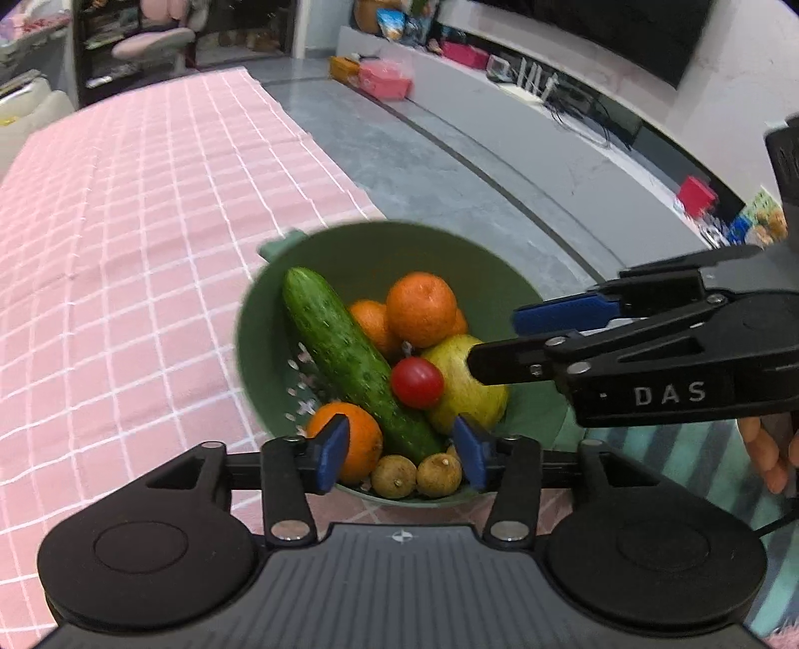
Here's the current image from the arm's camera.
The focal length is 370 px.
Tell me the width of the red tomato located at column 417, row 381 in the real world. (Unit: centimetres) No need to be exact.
3 cm.
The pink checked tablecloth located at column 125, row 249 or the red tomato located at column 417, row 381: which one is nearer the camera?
The red tomato.
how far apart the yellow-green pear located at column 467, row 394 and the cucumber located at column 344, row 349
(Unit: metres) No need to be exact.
0.08 m.
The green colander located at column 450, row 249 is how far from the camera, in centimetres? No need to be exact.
27 cm.
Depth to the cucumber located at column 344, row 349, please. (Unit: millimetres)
215 mm.
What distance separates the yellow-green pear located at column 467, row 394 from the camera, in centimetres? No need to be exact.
21 cm.
